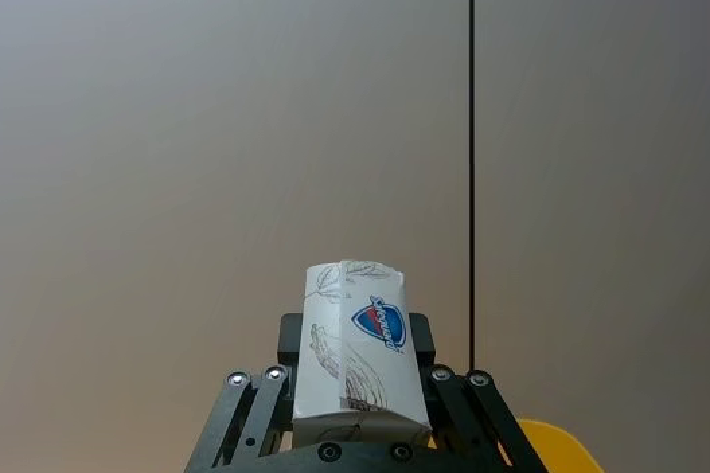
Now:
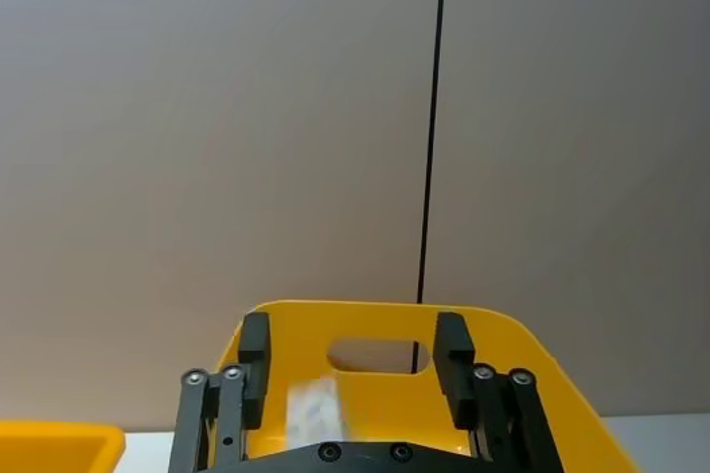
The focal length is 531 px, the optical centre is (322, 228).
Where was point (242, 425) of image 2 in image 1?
on the gripper
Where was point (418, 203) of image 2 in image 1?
[464, 316]
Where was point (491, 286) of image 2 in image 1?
[543, 397]
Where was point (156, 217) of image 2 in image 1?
[223, 331]
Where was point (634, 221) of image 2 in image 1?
[684, 329]
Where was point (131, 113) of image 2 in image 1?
[204, 241]
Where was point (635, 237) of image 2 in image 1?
[688, 345]
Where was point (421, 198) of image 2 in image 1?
[466, 310]
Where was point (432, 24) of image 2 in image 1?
[465, 156]
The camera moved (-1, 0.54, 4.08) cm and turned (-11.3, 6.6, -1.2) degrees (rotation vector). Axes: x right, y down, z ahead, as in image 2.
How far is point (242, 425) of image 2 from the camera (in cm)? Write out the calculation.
Match in image 1: it moves with the camera, so can't triangulate
Depth by eye ≈ 13.9 cm
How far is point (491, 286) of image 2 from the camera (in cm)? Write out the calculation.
Match in image 1: (543, 397)
Lens distortion: small
With the camera's turn undone = (543, 397) rotated by (11.3, -6.6, 1.2) degrees = (465, 286)
Shift in x = 465 - 491 = -26 px
Pixels from centre = 465 - 322 = 143 px
Depth = (focal length * move right - pixels from centre * move ahead) / shift = (531 * (-1) - 143 * 4.08) / (-26) = (-531 - 583.44) / (-26) = -1114.44 / (-26) = 42.9 cm
